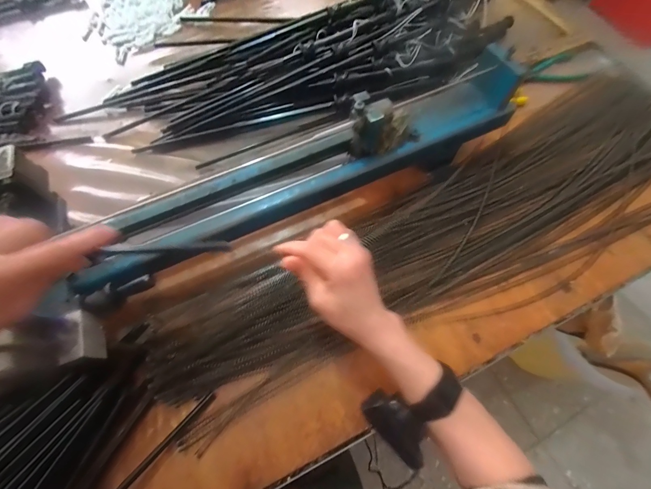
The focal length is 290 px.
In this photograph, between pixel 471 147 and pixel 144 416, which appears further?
pixel 471 147

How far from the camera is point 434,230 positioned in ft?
1.507

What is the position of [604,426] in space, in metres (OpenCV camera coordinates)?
(0.865, 0.564, 0.902)

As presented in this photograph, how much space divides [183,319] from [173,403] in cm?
10.6

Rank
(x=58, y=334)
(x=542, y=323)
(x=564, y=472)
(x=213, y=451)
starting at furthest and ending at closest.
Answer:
(x=564, y=472) > (x=542, y=323) > (x=213, y=451) > (x=58, y=334)

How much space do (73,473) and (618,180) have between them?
83.8 centimetres

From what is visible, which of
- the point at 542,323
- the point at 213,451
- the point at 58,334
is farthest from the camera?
the point at 542,323

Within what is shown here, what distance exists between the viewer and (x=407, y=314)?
0.401 m

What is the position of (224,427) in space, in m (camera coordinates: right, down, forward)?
(-0.125, 0.226, 0.358)

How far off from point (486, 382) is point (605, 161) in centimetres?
77.6

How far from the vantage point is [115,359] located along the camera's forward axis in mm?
374

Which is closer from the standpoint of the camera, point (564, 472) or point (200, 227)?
point (200, 227)

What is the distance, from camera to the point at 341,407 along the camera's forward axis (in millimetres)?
366

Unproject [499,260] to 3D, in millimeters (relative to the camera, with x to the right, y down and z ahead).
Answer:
(258, 24, 430)

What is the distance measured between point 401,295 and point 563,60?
597 mm

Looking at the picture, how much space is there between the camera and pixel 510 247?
43.5 centimetres

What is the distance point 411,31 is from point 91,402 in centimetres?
75.6

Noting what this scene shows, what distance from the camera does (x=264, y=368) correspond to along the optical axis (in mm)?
382

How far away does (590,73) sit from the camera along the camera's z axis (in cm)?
56.2

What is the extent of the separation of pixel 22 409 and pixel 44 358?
6.34 inches

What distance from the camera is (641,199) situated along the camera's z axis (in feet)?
1.503

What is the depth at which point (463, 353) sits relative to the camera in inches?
15.09

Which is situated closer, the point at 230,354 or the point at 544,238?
the point at 230,354
